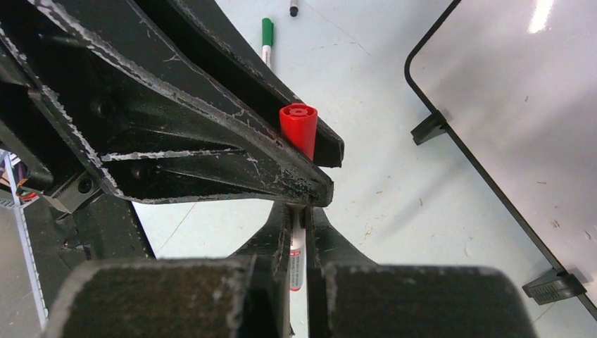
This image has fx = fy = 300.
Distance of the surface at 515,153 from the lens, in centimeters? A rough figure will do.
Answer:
About 23 cm
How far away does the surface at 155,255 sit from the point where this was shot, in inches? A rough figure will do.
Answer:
About 12 in
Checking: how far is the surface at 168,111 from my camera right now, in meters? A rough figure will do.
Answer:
About 0.10 m
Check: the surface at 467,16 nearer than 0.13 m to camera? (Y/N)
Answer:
N
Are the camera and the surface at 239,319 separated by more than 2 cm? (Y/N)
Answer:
Y
